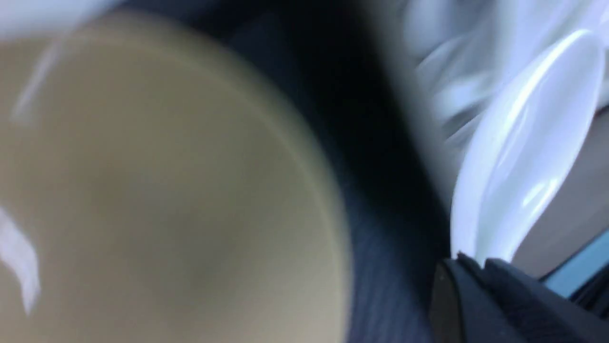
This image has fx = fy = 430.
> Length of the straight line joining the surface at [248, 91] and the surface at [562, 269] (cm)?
18.4 cm
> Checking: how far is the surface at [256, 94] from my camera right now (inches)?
8.2 in
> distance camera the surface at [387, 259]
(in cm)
29.3 cm
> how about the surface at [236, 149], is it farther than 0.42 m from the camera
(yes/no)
no
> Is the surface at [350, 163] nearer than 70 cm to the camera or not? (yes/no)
yes
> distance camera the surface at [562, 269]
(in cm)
22.5 cm
